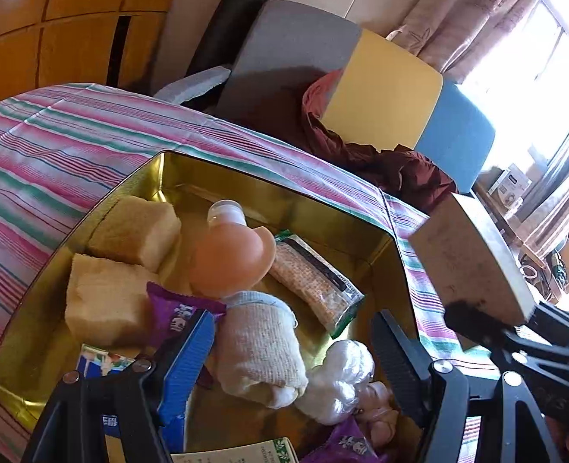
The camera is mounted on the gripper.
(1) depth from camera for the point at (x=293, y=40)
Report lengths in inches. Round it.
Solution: 30 inches.
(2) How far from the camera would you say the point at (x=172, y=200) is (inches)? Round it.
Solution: 11 inches.
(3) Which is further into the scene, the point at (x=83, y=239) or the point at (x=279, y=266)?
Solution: The point at (x=279, y=266).
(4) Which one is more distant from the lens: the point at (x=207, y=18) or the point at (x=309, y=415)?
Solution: The point at (x=207, y=18).
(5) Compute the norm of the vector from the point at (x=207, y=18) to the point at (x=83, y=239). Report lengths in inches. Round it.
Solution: 48 inches.
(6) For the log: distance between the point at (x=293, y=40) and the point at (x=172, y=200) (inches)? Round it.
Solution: 33 inches.
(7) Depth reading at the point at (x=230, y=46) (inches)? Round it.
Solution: 32 inches.
